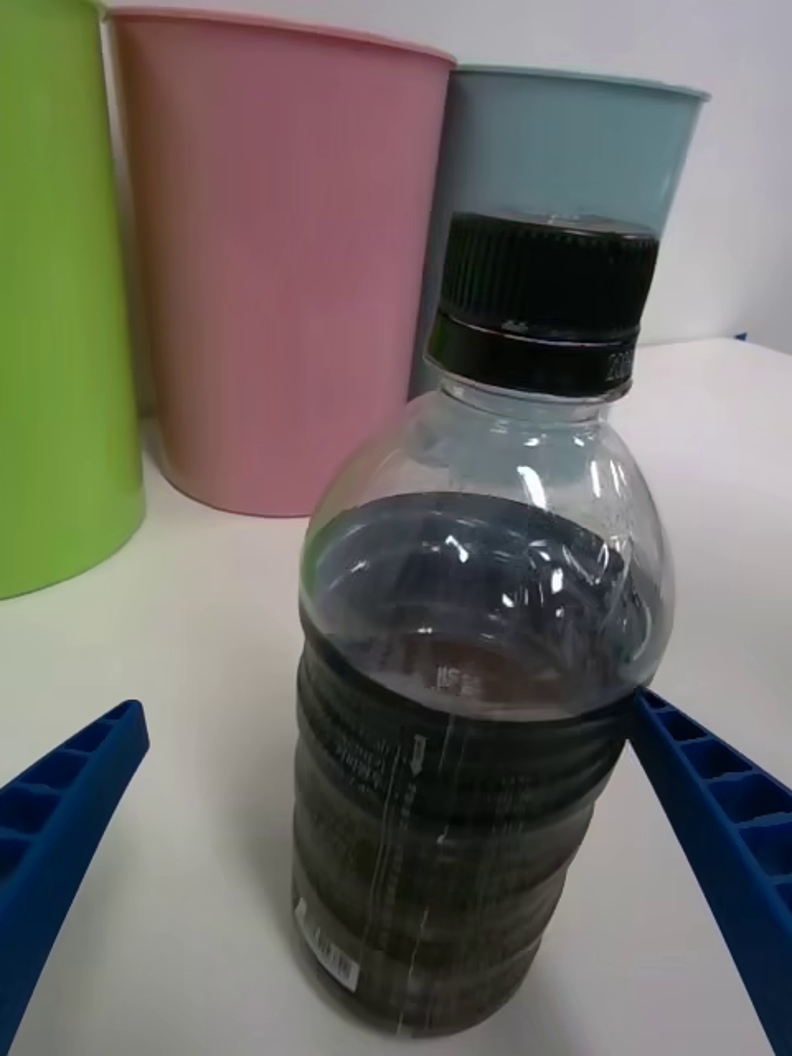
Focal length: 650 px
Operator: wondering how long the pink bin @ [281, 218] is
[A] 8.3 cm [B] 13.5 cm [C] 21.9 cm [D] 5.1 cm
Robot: [C] 21.9 cm
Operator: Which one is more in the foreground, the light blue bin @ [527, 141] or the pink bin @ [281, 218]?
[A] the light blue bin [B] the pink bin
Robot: [B] the pink bin
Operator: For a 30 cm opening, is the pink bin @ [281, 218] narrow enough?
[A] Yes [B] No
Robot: [A] Yes
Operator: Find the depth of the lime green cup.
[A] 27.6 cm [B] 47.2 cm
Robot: [A] 27.6 cm
